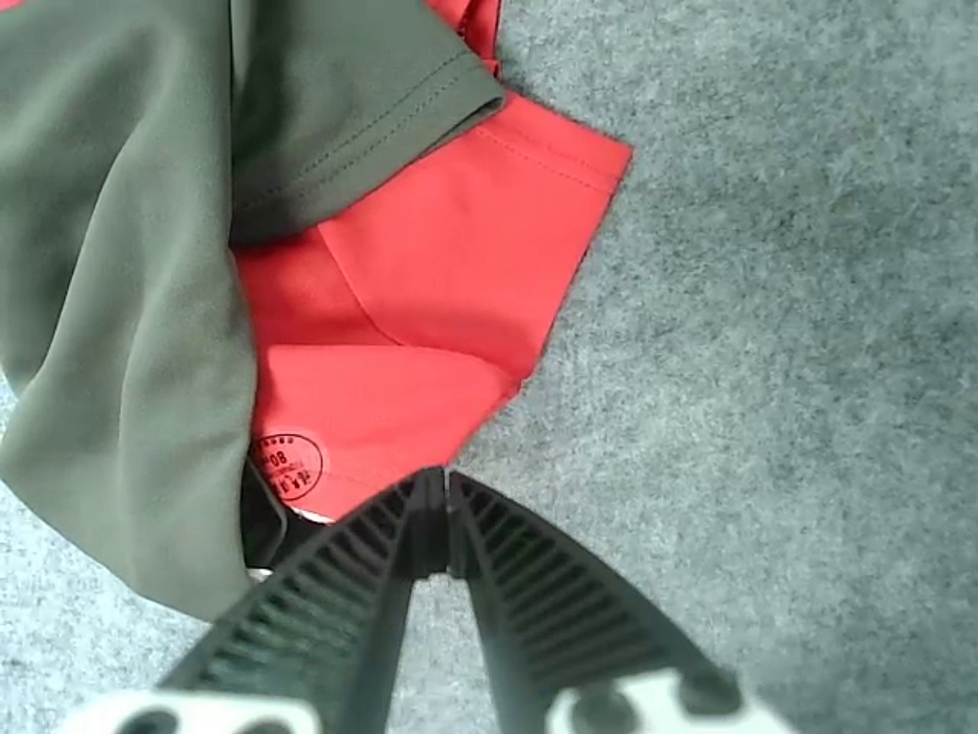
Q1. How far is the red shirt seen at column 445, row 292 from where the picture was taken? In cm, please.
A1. 23.8 centimeters, roughly.

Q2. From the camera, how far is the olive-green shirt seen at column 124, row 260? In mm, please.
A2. About 205 millimeters.

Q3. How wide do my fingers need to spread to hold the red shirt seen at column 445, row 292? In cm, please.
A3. Around 8.2 centimeters, I'd say.

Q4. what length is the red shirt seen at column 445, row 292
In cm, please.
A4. About 13.5 centimeters.

